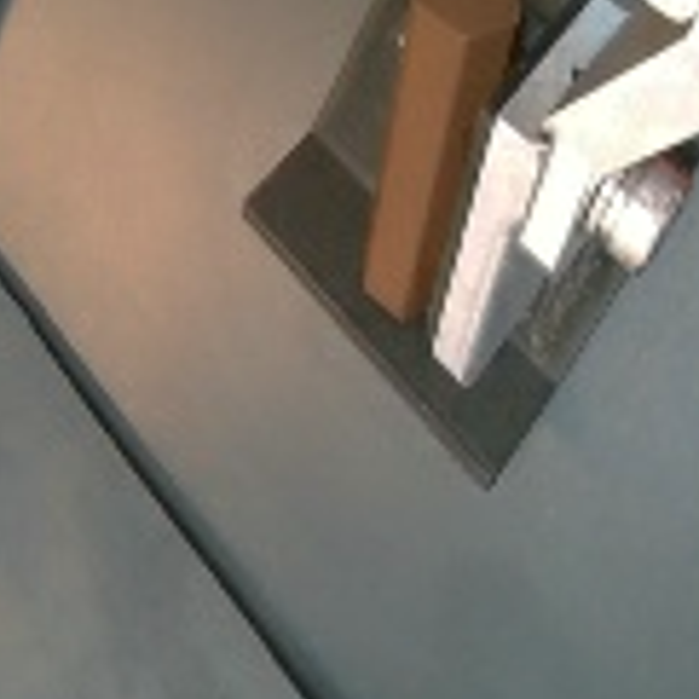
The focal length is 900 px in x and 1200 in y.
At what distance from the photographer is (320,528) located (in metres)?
0.392

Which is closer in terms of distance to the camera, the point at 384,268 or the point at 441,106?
the point at 441,106

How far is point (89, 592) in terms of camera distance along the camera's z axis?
15.55 inches

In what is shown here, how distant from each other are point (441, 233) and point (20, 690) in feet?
0.759

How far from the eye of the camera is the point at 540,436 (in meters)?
0.351

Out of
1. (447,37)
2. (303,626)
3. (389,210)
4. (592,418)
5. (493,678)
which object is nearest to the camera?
(447,37)

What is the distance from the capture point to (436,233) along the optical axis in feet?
1.012

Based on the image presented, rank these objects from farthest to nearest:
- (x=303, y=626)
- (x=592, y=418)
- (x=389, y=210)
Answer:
(x=303, y=626) → (x=592, y=418) → (x=389, y=210)

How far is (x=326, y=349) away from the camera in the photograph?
1.247 feet

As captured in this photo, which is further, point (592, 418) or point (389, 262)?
point (592, 418)

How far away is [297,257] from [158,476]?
13.1cm

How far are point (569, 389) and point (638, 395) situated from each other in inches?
0.91

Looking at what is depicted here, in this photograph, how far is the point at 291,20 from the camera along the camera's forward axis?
366mm

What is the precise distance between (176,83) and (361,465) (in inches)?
5.84

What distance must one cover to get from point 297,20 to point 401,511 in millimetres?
156

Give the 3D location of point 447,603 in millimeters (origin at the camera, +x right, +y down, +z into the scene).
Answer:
(38, 75, 374)

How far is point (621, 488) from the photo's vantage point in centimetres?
34.2

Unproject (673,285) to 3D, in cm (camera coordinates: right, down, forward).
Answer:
(10.9, -1.7, 32.6)

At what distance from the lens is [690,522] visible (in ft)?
1.099

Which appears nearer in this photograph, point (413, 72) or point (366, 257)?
point (413, 72)

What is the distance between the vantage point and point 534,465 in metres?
0.353

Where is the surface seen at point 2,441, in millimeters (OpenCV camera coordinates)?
(-164, 33, 412)

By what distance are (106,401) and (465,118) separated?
0.755 feet
